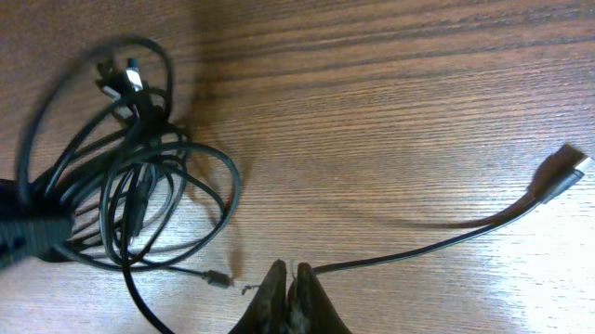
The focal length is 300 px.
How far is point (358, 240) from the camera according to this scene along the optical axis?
0.621ft

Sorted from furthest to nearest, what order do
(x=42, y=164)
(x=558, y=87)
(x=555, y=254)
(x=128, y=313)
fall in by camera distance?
(x=128, y=313) > (x=42, y=164) > (x=555, y=254) > (x=558, y=87)

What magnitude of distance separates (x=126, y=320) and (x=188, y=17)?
264 millimetres

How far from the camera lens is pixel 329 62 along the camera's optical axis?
162 mm

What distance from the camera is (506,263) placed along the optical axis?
0.558 ft

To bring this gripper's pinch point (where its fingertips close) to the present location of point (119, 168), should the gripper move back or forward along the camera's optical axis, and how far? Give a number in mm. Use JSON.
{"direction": "forward", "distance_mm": 42}

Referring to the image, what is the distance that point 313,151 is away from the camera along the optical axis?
7.05 inches

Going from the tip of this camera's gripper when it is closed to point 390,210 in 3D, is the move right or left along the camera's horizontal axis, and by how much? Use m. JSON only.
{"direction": "right", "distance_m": 0.056}

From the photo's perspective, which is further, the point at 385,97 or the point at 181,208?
the point at 181,208

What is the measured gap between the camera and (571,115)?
0.14m

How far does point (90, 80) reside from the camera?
0.20 metres

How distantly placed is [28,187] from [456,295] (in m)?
0.23

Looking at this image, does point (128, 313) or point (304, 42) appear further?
point (128, 313)

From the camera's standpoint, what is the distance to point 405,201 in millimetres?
174

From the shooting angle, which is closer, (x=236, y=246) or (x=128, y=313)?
(x=236, y=246)

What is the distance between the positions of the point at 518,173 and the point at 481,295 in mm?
78

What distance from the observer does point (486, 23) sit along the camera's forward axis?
13.9cm

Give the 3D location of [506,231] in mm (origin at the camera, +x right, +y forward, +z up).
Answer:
(116, 165, -36)

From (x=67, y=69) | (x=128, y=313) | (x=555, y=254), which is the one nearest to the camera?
(x=555, y=254)

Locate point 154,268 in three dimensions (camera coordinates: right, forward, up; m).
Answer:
(-0.112, 0.240, -0.082)

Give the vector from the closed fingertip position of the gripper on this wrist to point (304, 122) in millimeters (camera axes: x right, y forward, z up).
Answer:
(6, 80, 60)

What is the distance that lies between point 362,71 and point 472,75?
0.175 ft

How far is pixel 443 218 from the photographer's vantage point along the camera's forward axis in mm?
171

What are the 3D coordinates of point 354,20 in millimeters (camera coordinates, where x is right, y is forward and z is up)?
(30, 153, 74)

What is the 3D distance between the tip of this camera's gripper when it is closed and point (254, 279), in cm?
13.7

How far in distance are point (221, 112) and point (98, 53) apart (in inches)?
3.72

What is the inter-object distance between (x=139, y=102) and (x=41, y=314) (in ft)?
0.99
